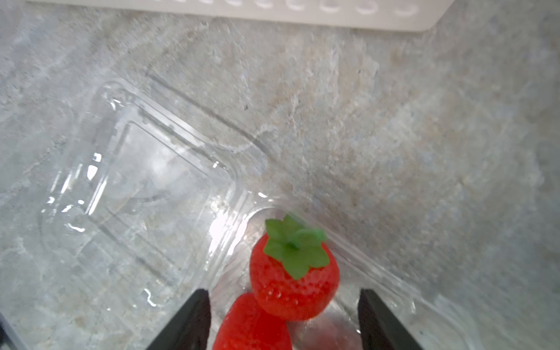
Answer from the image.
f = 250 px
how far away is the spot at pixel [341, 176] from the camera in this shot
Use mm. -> Close to 127 millimetres.
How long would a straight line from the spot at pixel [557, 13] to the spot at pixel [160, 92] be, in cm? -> It comes to 19.8 centimetres.
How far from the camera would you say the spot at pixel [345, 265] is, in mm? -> Maybe 129 millimetres.
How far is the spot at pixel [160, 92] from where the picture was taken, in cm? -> Its depth is about 15.0 centimetres.
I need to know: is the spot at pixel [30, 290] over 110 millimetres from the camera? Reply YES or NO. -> YES
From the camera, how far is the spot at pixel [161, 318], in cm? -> 16.0 centimetres from the camera.
